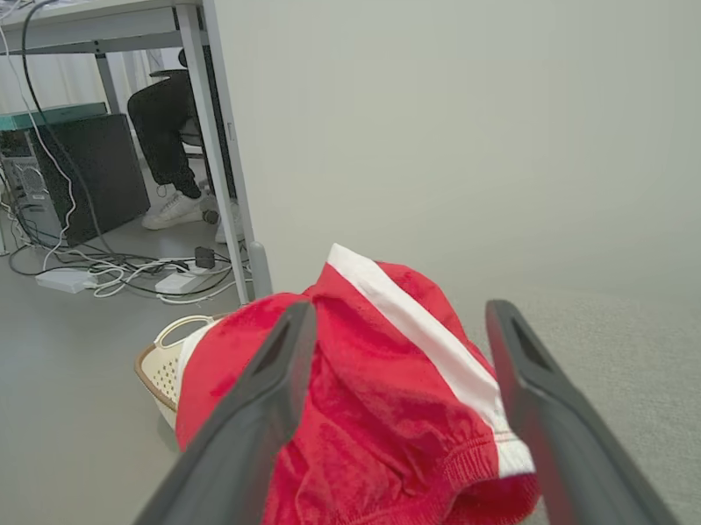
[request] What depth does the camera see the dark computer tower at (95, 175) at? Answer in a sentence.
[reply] It's about 181.3 cm away.
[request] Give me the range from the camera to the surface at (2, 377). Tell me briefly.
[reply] 108.1 cm or so.
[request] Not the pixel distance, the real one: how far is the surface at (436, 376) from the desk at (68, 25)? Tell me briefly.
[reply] ~129.2 cm
